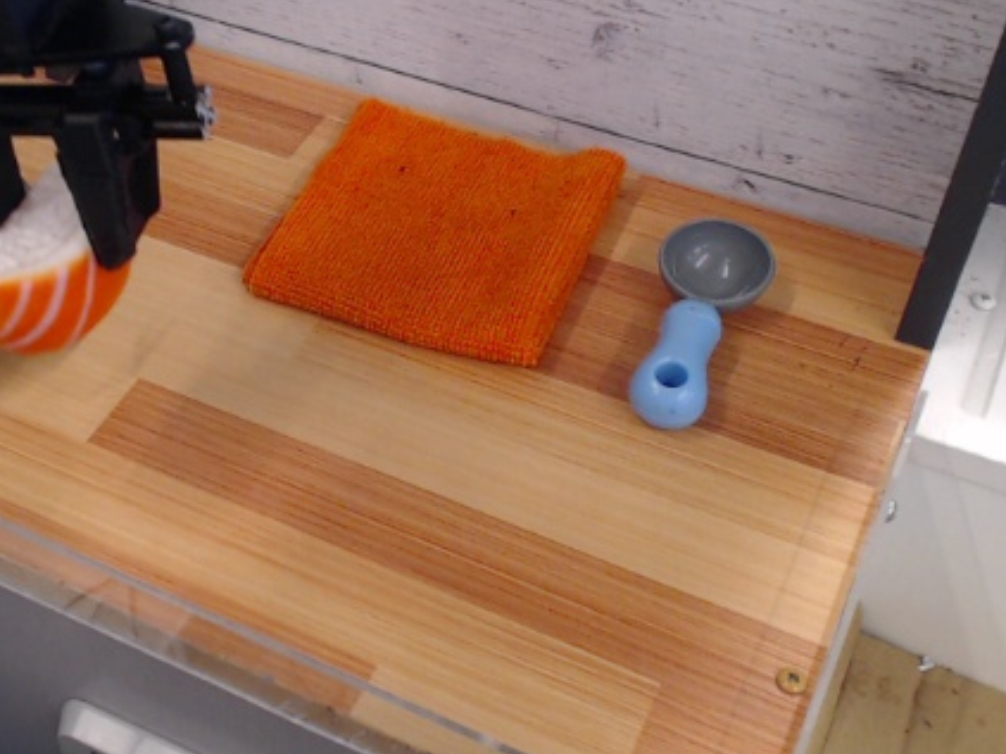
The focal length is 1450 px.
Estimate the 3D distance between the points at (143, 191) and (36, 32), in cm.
5.9
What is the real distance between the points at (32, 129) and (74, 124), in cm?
2.2
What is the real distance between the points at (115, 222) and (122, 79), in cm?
3.8
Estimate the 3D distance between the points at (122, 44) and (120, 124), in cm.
2.2
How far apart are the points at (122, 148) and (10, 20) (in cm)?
4.1
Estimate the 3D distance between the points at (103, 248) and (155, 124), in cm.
4.0
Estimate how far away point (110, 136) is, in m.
0.350
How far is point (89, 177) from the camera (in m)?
0.359
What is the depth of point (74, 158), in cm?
35.6
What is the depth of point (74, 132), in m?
0.350
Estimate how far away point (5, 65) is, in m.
0.344
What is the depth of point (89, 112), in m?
0.348
